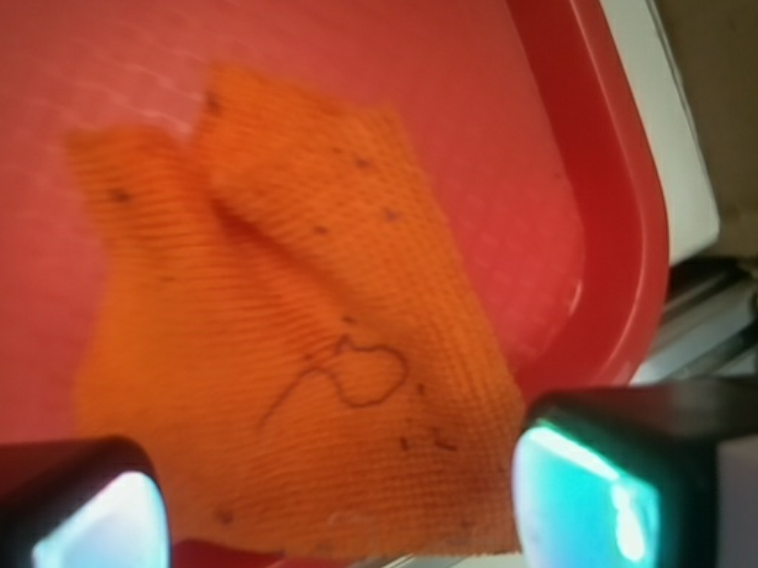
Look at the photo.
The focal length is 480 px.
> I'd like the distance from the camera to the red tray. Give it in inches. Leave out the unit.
4.2
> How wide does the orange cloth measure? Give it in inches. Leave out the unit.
3.1
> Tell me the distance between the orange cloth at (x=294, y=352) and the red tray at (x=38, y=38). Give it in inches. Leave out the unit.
3.7
